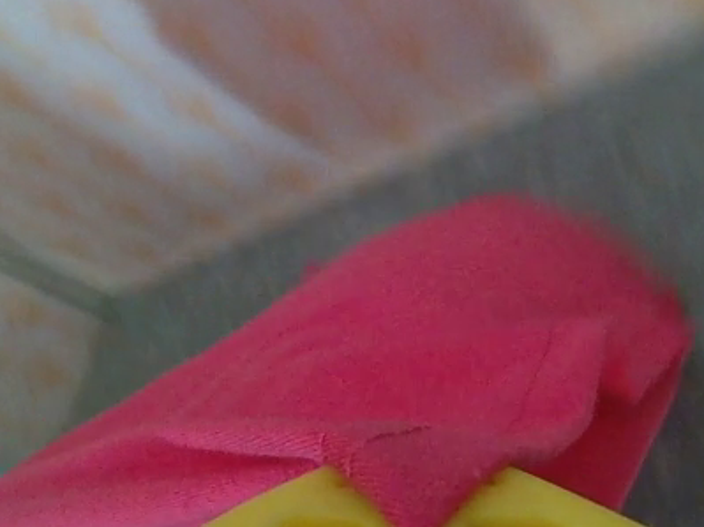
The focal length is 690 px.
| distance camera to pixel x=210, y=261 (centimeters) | 84.0 |
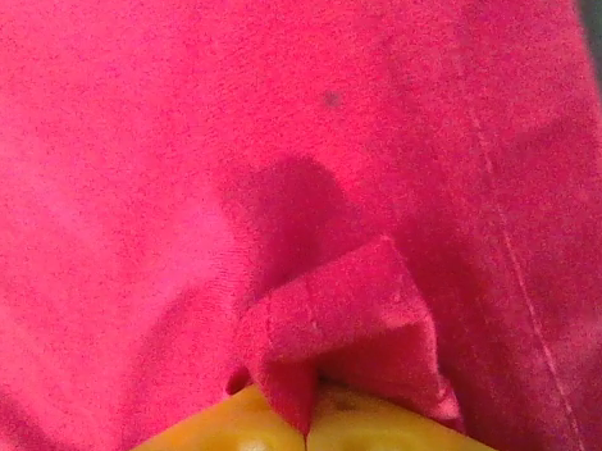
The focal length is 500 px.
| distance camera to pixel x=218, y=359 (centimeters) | 10.3 |
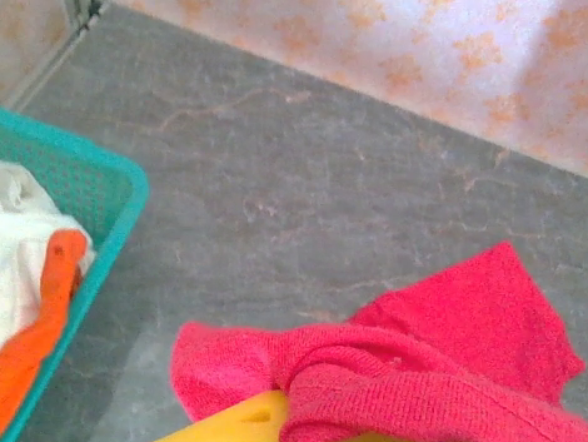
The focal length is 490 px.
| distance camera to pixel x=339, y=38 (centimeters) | 60.8 |
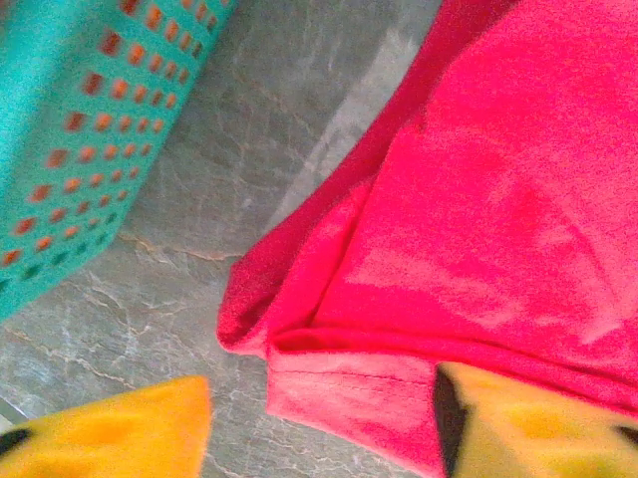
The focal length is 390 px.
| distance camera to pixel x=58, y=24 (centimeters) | 6.1 |
